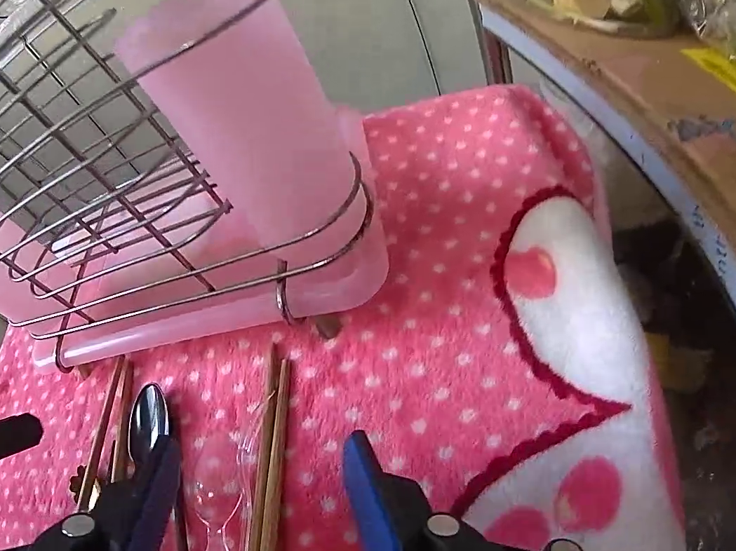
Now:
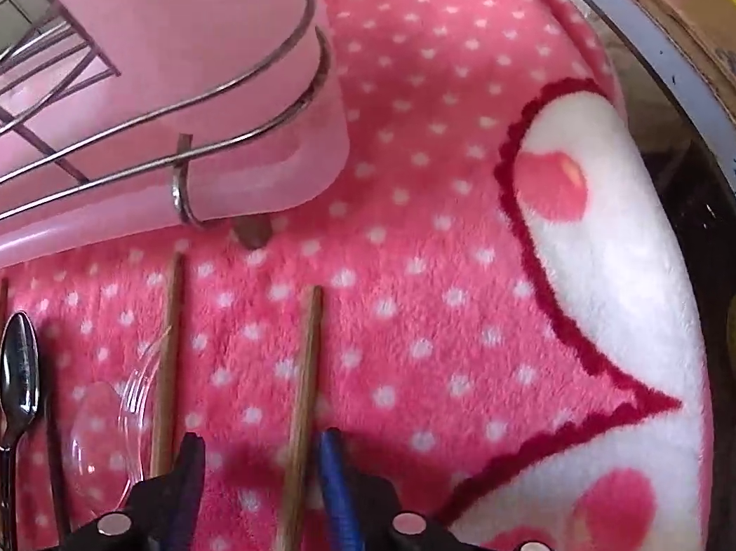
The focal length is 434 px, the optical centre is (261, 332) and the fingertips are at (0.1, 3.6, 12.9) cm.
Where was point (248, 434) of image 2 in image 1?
[328, 459]
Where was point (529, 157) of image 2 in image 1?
[514, 255]
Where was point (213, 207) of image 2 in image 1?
[302, 309]
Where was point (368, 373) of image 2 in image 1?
[408, 412]
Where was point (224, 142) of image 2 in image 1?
[309, 267]
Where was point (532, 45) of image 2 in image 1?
[517, 167]
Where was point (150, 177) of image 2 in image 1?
[256, 289]
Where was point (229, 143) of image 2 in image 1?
[312, 267]
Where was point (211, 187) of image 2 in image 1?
[300, 295]
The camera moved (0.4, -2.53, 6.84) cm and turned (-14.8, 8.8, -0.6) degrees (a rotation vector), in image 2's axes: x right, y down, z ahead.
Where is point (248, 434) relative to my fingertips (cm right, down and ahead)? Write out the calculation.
In image 1: (328, 459)
Lens distortion: small
Without the rotation = (328, 459) rotated by (14.8, -8.8, 0.6) degrees = (258, 343)
Shift in y = 343 - 434 = -91 px
Pixels from centre = 343 - 332 = 11 px
Depth = (focal length · move down - pixels from centre · move ahead) / shift = (434 · (-2.53) - 11 · 6.84) / (-91) = (-1098.02 - 75.24) / (-91) = -1173.26 / (-91) = 12.9 cm
Right of the camera = (x - centre x) · depth / focal length = (248 - 261) · 12.9 / 434 = -0.4 cm
Down from the camera = (y - centre y) · depth / focal length = (434 - 332) · 12.9 / 434 = 3.0 cm
From the fingertips = (right, down, depth) - fingertips = (-0.4, 3.0, 12.9) - (0.1, 3.6, 12.9) = (-0.5, -0.6, 0.0) cm
If I closed now, would that point be between the fingertips? yes
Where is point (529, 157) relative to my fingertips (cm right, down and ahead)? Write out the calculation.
In image 1: (514, 255)
Lens distortion: too large to triangulate
Depth ≈ 12.6 cm
Right of the camera ≈ 9.8 cm
Down from the camera ≈ -6.4 cm
From the fingertips = (right, down, depth) - fingertips = (9.8, -6.4, 12.6) - (0.1, 3.6, 12.9) = (9.7, -10.0, -0.3) cm
If I closed now, would that point be between the fingertips? no
